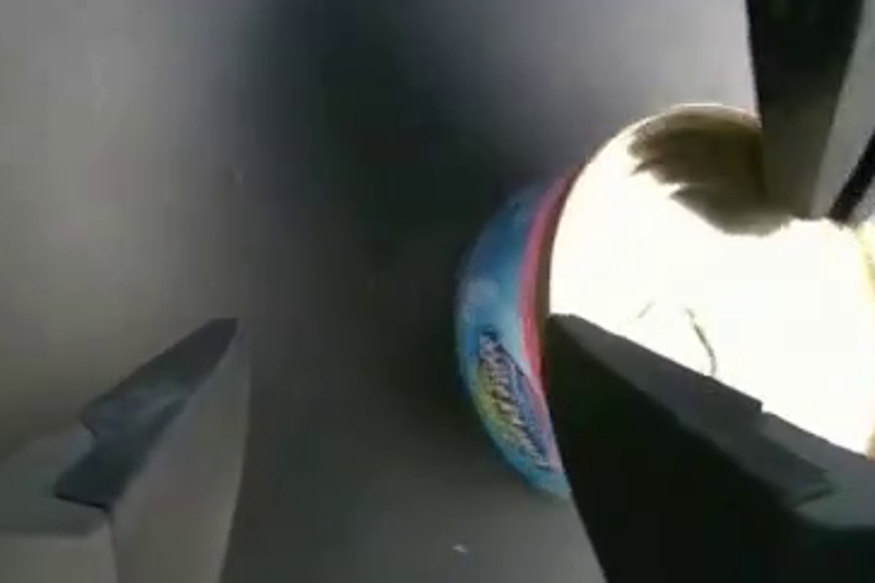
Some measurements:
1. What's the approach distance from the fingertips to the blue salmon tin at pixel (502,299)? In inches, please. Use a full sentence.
The approach depth from the fingertips to the blue salmon tin at pixel (502,299) is about 1.4in.
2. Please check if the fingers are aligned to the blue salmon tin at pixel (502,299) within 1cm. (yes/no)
no
